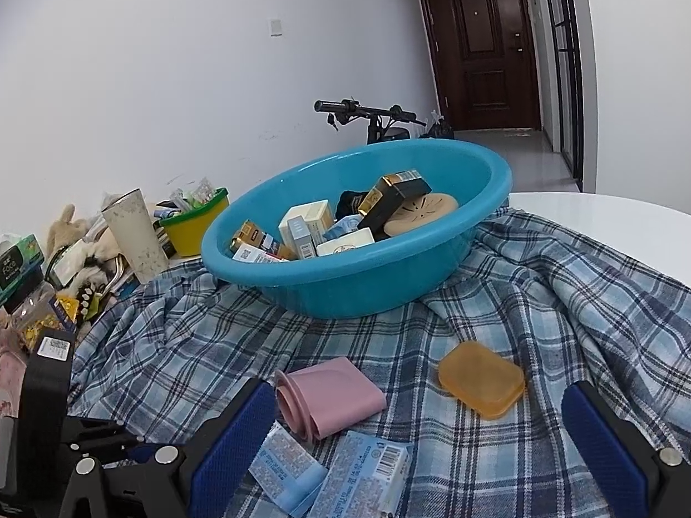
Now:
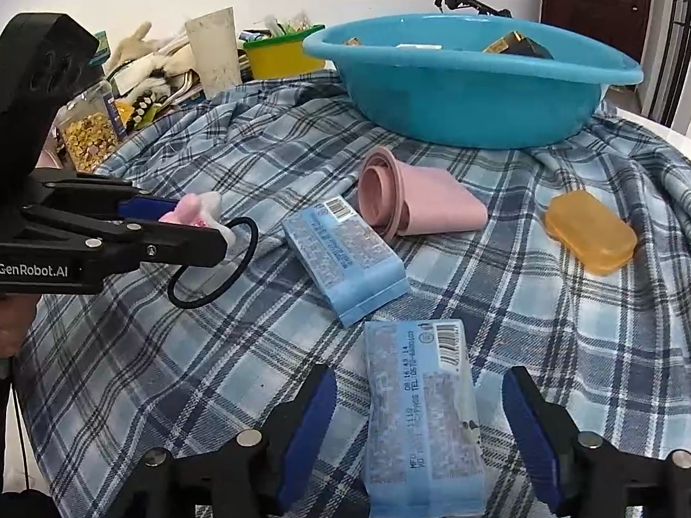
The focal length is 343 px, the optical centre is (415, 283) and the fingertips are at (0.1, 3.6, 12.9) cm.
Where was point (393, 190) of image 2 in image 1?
[298, 409]
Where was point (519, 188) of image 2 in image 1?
[413, 354]
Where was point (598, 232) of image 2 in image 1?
[485, 383]
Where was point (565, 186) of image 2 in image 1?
[456, 333]
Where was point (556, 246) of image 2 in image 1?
[452, 402]
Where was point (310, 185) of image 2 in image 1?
[243, 388]
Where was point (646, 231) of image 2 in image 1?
[533, 363]
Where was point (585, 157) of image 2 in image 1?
[473, 289]
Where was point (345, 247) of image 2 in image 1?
[279, 461]
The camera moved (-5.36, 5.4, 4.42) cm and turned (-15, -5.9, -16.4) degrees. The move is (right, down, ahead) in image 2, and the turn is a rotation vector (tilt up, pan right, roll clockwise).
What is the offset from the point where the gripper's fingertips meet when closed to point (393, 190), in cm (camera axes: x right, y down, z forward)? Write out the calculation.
Match in image 1: (298, 409)
Lens distortion: too large to triangulate
Depth: about 17.7 cm
Right of the camera: about -1.2 cm
Down from the camera: about -5.0 cm
Offset = (right, down, depth) - fingertips = (-1.2, -5.0, 17.7) - (0.1, 3.6, 12.9) = (-1.3, -8.6, 4.8) cm
Between the fingers? no
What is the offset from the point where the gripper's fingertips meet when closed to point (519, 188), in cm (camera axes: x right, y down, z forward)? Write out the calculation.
Match in image 1: (413, 354)
Lens distortion: too large to triangulate
Depth: about 23.0 cm
Right of the camera: about 7.4 cm
Down from the camera: about -6.8 cm
Offset = (right, down, depth) - fingertips = (7.4, -6.8, 23.0) - (0.1, 3.6, 12.9) = (7.3, -10.4, 10.1) cm
Between the fingers? no
